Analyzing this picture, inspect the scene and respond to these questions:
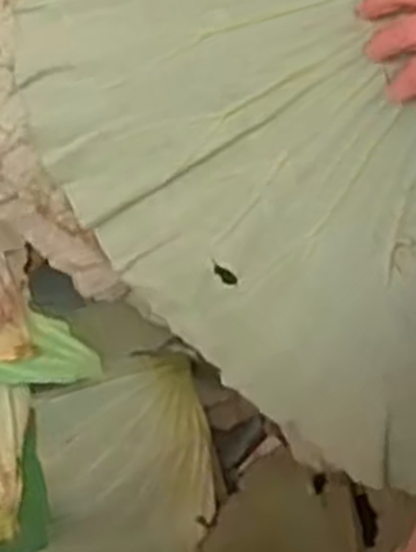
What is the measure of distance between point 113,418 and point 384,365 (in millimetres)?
232

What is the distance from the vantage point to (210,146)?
592 millimetres

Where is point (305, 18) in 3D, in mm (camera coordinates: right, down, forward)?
(57, -153, 550)

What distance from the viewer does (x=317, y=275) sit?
578mm

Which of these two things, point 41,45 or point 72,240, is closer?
point 41,45

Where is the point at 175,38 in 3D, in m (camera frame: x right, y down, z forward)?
(-0.021, -0.147, 0.580)

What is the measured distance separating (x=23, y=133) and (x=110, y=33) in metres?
0.090

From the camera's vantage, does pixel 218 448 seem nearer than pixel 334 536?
No

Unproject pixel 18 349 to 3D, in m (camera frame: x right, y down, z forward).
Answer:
(-0.123, 0.047, 0.643)

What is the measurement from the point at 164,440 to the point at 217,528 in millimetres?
87

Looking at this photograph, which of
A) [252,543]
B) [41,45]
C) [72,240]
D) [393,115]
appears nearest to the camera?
[393,115]

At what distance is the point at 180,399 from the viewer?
76.2 centimetres

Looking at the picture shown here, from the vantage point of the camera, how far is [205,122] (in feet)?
1.933

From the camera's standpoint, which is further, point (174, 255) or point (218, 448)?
point (218, 448)

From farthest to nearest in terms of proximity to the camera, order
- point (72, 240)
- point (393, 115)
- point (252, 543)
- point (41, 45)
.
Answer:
point (252, 543)
point (72, 240)
point (41, 45)
point (393, 115)

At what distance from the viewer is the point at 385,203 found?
550mm

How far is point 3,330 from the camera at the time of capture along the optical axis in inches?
25.66

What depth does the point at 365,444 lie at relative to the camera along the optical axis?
1.902 feet

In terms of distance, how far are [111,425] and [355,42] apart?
0.336 metres

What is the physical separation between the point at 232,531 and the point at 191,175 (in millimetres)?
310

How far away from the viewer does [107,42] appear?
593mm

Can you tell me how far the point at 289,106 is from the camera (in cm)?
56.6

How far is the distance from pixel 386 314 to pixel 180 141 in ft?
0.549
